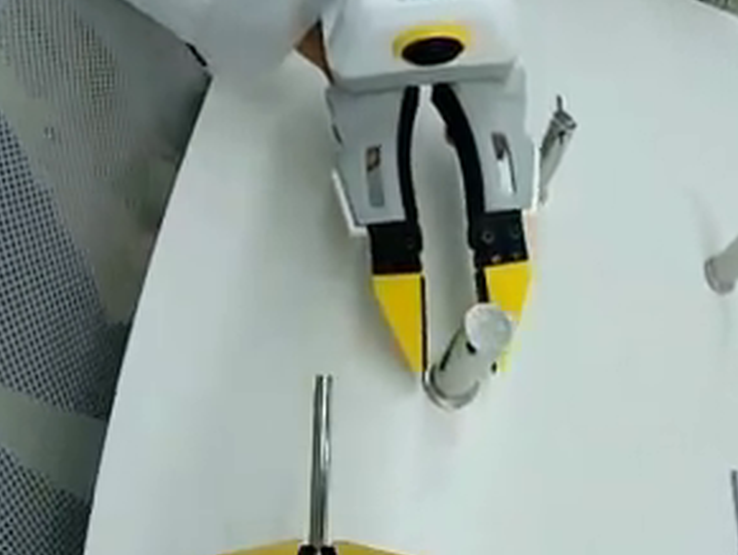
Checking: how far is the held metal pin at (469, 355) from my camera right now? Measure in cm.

19.7

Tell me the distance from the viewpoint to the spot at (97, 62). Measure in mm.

262

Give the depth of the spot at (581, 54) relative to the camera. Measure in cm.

39.5

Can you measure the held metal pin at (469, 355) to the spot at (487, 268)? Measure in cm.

4.3

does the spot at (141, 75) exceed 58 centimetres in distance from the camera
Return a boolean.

false

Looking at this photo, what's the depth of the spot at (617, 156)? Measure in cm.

33.6

